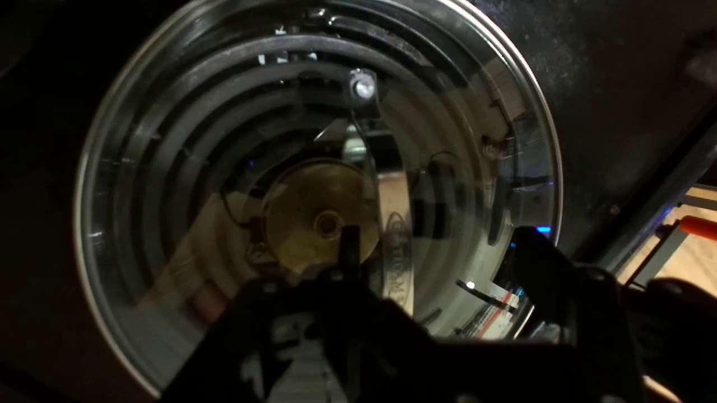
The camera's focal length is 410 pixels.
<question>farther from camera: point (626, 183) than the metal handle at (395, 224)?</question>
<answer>Yes.</answer>
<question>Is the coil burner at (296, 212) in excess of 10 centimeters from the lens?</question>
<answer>Yes.</answer>
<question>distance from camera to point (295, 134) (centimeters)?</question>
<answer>20.0</answer>
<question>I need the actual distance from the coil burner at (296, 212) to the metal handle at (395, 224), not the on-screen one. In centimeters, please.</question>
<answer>7.6</answer>
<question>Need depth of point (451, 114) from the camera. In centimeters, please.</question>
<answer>22.0</answer>
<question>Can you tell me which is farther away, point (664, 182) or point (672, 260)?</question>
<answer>point (672, 260)</answer>
